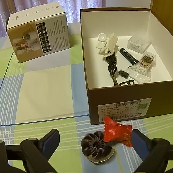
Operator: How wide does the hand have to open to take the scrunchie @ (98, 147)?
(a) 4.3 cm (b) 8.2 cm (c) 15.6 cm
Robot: a
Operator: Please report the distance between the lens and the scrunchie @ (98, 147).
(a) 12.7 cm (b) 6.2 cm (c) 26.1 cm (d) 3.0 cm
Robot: c
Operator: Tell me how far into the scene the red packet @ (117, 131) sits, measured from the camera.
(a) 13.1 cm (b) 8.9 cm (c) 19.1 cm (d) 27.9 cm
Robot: d
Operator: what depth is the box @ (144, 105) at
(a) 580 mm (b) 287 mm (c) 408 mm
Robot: b
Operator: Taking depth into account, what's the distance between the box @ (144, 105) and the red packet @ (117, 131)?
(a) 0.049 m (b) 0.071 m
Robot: b
